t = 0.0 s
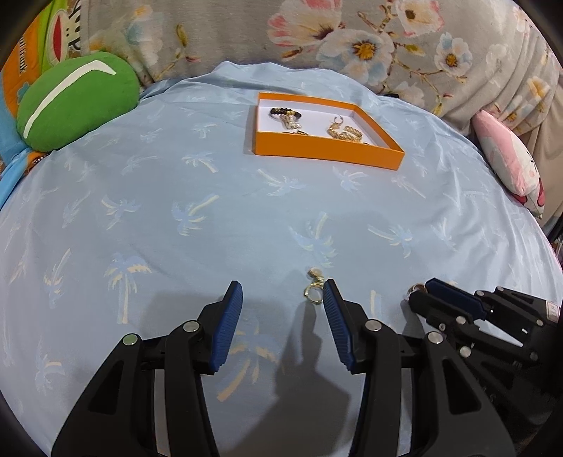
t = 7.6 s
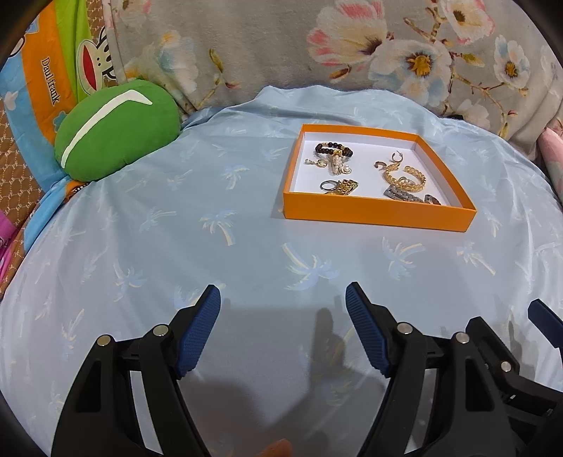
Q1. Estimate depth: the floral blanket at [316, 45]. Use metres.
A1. 0.338 meters.

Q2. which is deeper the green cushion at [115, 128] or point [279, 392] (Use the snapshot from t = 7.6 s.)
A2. The green cushion at [115, 128].

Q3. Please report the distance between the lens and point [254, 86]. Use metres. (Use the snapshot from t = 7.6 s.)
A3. 0.438 meters.

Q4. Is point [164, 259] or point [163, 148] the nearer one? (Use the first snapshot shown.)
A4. Point [164, 259].

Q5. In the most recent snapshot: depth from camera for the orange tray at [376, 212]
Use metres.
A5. 0.184 meters.

